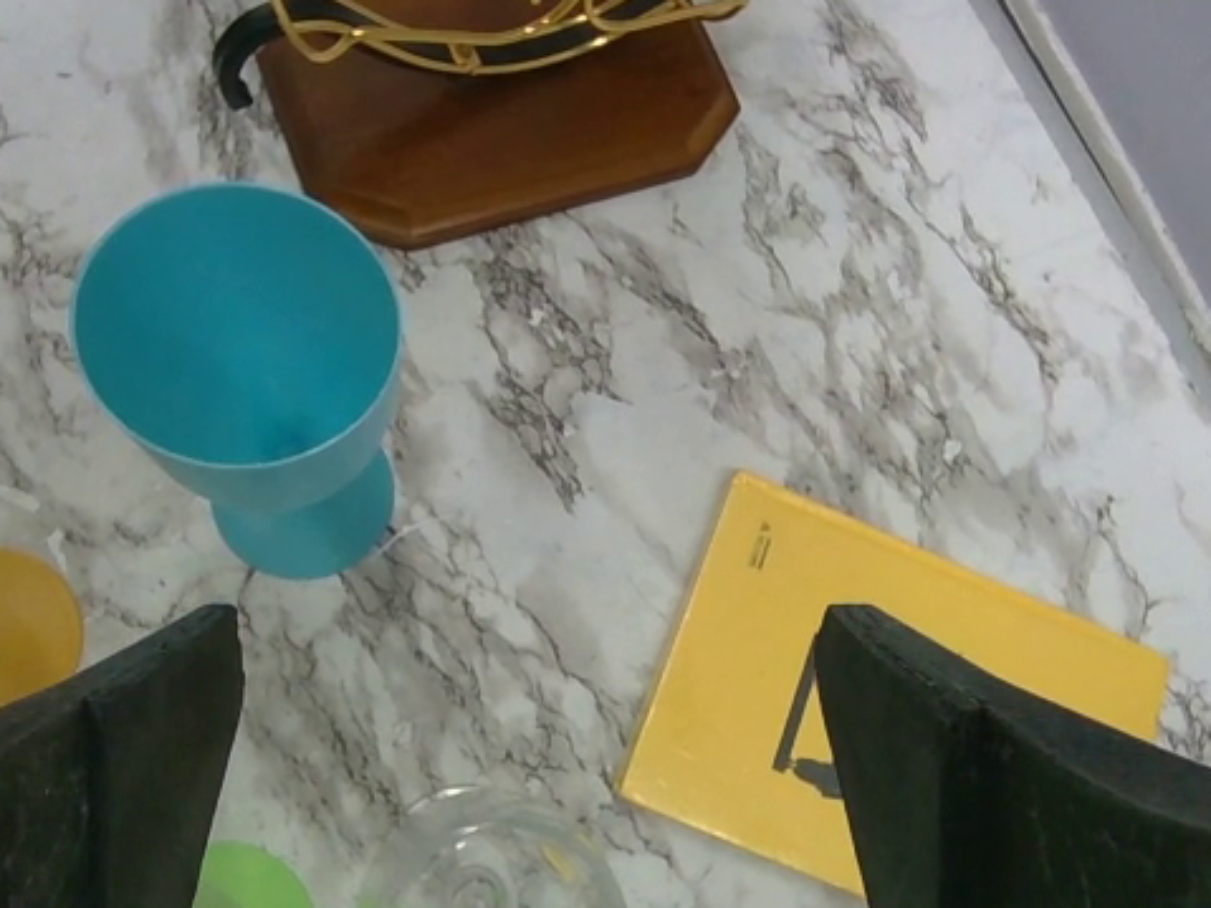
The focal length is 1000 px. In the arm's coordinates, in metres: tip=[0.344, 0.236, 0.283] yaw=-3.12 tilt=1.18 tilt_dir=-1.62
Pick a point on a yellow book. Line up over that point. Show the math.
Yellow book: at (731, 749)
Spot straight below the gripper: (442, 736)
Error right in the image ≈ 0.116 m
Error up in the image ≈ -0.007 m
Image right, in the arm's axes = (cos(yaw), sin(yaw)) = (cos(-3.12), sin(-3.12)) = (-1.000, -0.022)
Image up, in the arm's axes = (-sin(yaw), cos(yaw)) = (0.022, -1.000)
Move = error right × image right + error up × image up = 0.116 × (-1.000, -0.022) + (-0.007) × (0.022, -1.000) = (-0.116, 0.004) m
Target = tip + move = (0.344, 0.236) + (-0.116, 0.004) = (0.228, 0.240) m
Distance to move = √((-0.116)² + 0.004²) = 0.116 m
Lined up before moving (within 0.02 m)? 0.116 ≥ 0.02, so no
